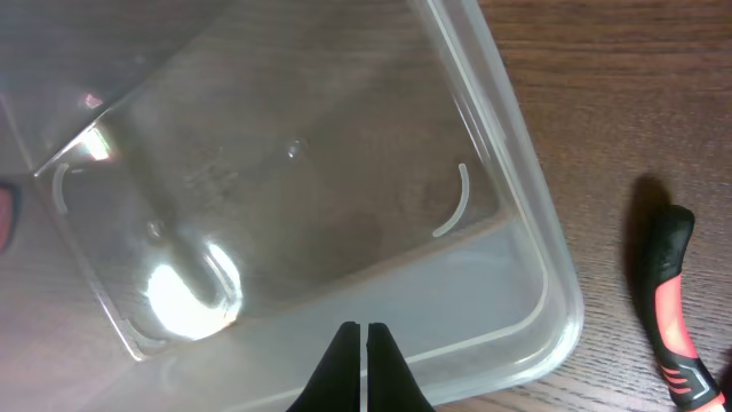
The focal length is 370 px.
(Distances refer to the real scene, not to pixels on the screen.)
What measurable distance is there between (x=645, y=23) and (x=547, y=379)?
0.547 feet

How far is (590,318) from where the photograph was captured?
17.5cm

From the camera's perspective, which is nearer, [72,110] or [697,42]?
[697,42]

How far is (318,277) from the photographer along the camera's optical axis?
0.711 feet

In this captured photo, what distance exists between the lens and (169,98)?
0.22 metres

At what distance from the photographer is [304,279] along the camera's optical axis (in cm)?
22.0

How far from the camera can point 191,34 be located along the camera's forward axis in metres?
0.21

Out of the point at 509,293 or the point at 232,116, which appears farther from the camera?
the point at 232,116

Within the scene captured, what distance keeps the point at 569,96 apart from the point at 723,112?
0.181 ft

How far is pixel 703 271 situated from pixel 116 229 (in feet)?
1.11

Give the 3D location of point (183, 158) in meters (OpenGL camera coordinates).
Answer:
(-0.111, 0.029, -0.229)

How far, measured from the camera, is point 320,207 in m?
0.21

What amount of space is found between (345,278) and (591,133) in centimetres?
14.1

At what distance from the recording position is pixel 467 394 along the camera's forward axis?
7.98 inches

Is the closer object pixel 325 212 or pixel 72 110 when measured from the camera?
pixel 325 212

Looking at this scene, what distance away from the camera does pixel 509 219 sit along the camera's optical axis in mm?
177

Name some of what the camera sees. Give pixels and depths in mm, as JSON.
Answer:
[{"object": "red-and-black handle", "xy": [668, 309], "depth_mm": 148}]

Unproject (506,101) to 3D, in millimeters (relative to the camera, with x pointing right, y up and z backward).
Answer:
(65, 47, -167)
